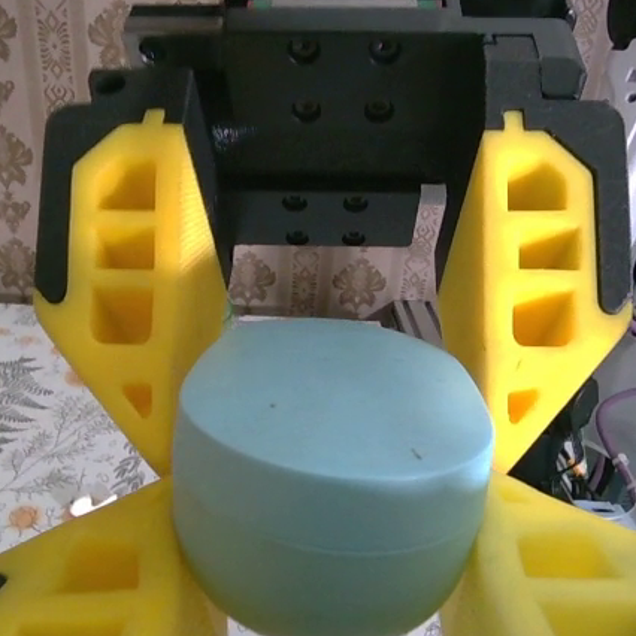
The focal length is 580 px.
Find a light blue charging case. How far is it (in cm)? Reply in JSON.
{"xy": [335, 439], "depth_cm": 6.0}
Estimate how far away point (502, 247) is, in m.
0.102
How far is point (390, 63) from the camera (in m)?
0.119
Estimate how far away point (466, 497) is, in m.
0.062
